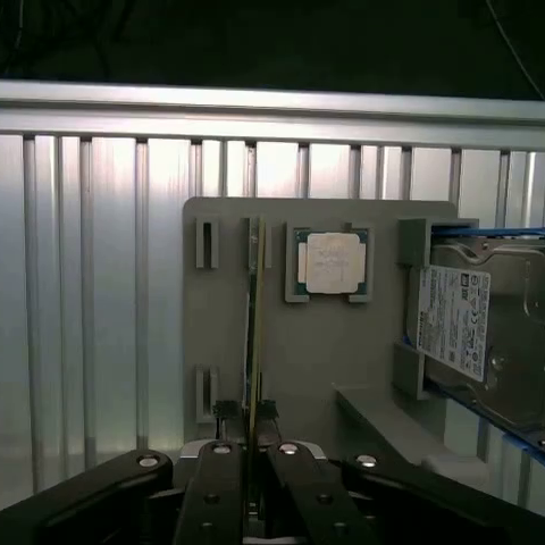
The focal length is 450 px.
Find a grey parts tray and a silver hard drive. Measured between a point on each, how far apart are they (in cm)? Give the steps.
Grey parts tray: pixel (324, 341), depth ≈ 33.5 cm
Silver hard drive: pixel (510, 288), depth ≈ 22.5 cm
Difference across the image ≈ 8.1 cm
Depth difference = 33.5 - 22.5 = 11.0 cm
Distance = sqrt(difference across the image^2 + depth difference^2) = sqrt(8.1^2 + 11.0^2) = 13.7 cm
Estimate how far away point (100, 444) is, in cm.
33.6
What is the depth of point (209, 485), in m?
0.090
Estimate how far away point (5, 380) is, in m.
0.328
